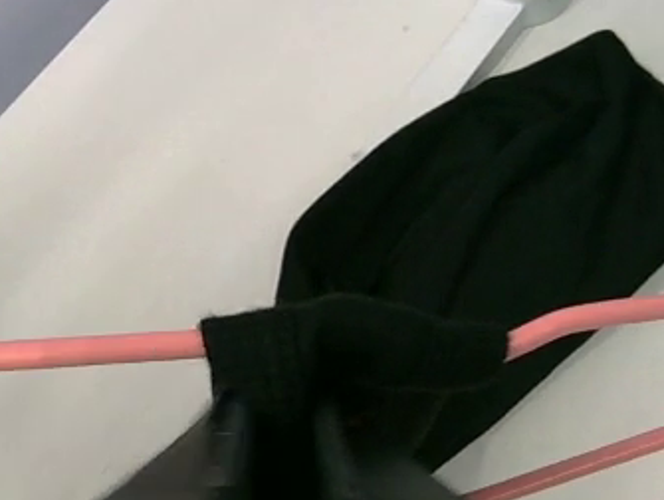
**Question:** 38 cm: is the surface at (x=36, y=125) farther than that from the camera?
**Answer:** yes

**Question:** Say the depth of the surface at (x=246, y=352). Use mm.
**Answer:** I'd estimate 126 mm.

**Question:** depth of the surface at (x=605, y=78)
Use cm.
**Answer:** Its depth is about 44.3 cm.

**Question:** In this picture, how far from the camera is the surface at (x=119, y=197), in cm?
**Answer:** Roughly 53.7 cm from the viewpoint.

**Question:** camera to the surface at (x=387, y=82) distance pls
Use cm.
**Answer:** Roughly 52.5 cm from the viewpoint.

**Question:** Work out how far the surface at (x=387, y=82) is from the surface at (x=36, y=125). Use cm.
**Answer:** 27.5 cm

